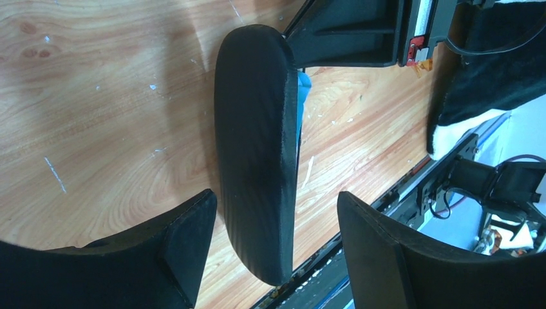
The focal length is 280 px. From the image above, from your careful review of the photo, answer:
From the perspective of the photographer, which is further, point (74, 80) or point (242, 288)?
point (242, 288)

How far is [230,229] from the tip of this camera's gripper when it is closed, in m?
0.065

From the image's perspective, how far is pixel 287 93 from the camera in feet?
0.410

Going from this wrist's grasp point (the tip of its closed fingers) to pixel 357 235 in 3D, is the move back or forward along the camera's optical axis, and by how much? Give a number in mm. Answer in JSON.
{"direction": "back", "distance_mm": 39}

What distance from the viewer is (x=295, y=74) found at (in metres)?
0.125

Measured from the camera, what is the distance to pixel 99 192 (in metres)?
0.165

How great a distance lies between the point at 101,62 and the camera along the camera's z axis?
14.6 centimetres

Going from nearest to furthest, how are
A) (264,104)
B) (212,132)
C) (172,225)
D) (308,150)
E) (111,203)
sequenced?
(172,225) → (264,104) → (111,203) → (212,132) → (308,150)

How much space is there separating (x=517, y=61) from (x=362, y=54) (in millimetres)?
257

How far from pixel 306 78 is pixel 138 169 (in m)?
0.130

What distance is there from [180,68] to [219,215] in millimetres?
116

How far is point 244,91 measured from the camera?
141 mm

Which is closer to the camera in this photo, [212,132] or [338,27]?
[338,27]

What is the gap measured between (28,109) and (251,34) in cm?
11.5

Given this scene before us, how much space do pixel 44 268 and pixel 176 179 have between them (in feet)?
0.501

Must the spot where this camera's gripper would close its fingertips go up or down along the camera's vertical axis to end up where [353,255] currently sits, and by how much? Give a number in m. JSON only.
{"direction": "down", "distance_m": 0.022}

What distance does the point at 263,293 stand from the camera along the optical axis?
292 millimetres

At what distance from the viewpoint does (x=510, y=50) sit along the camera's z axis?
1.013ft

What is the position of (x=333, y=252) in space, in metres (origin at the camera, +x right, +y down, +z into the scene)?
(0.070, 0.121, 0.353)

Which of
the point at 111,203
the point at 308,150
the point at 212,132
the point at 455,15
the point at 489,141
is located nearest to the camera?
the point at 111,203

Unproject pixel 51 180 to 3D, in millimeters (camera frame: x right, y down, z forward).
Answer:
(-123, 13, 149)

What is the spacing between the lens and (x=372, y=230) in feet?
0.304

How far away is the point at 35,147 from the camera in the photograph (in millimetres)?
140

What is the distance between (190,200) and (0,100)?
102mm

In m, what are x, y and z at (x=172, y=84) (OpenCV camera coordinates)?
(-0.065, -0.045, 0.171)

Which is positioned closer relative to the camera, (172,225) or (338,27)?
(172,225)

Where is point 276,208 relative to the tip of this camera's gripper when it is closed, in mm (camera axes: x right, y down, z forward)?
(0, 9, 2)
